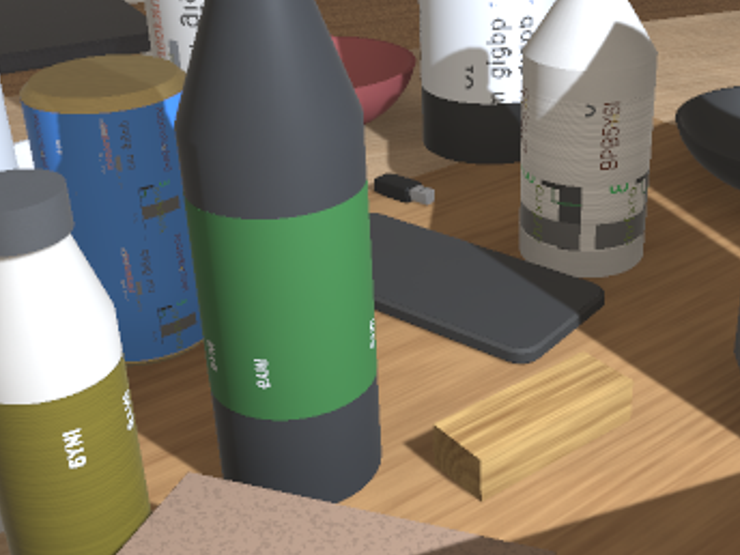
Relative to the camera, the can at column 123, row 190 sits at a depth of 43 centimeters.
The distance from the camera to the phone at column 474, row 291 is 50 centimeters.
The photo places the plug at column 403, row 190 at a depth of 61 centimeters.
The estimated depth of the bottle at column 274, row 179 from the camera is 32 centimeters.
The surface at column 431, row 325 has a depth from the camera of 48 centimeters.
